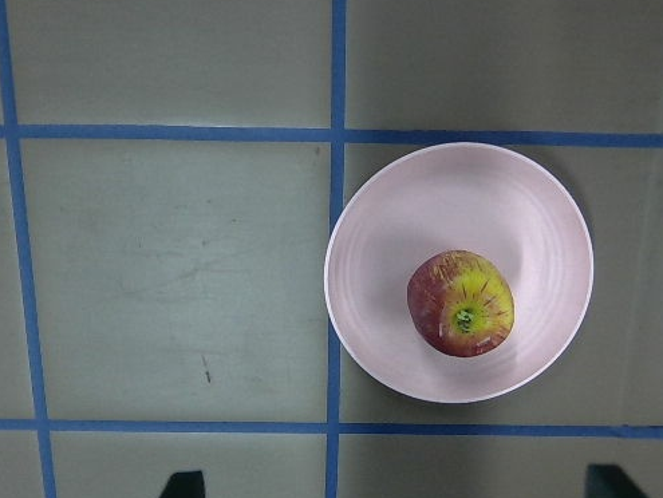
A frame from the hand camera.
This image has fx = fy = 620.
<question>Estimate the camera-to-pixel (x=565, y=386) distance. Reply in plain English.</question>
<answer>Depth: 50.2 cm.</answer>
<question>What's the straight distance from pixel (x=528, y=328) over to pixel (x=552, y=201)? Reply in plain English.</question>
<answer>Somewhere around 10.3 cm.</answer>
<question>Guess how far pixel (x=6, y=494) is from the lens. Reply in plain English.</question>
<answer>53.4 cm, roughly.</answer>
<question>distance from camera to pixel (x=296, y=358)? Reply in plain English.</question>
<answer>Its depth is about 50.1 cm.</answer>
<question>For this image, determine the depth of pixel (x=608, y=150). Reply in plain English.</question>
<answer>Somewhere near 45.8 cm.</answer>
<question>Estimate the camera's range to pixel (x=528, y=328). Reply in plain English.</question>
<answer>48.2 cm or so.</answer>
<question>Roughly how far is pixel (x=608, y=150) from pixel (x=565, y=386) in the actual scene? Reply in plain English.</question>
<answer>19.2 cm</answer>
